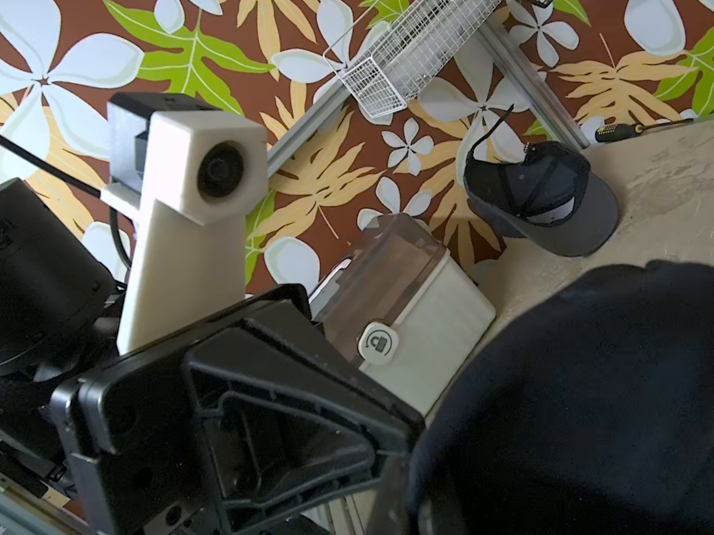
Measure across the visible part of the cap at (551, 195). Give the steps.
Physical size ≈ 27.0 cm
Opposite edges: (465, 164), (618, 220)
Size in the image = √((618 - 465)² + (220 - 164)²) = 163 px
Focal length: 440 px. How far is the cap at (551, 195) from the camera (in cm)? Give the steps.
Depth = focal length · physical size / size in the image = 440 · 27.0 / 163 = 72.9 cm
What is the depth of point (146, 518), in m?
0.142
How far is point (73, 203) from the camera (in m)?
0.630
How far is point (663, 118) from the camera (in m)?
0.729
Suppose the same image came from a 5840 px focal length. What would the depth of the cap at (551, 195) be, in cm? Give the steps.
Depth = focal length · physical size / size in the image = 5840 · 27.0 / 163 = 967.4 cm
